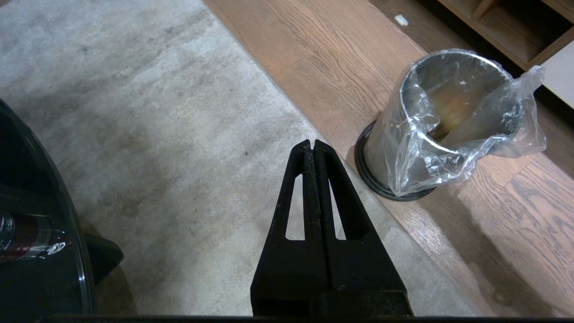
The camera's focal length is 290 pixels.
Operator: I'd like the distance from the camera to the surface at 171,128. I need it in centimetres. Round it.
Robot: About 82 cm.
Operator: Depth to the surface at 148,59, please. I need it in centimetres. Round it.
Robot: About 90 cm.
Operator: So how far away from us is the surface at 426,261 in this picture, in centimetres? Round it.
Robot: About 70 cm.
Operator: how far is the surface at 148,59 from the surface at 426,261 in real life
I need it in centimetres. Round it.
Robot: About 97 cm.
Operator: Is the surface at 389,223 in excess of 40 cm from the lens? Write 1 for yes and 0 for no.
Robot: 1
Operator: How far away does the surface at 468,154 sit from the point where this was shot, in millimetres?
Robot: About 404 mm.
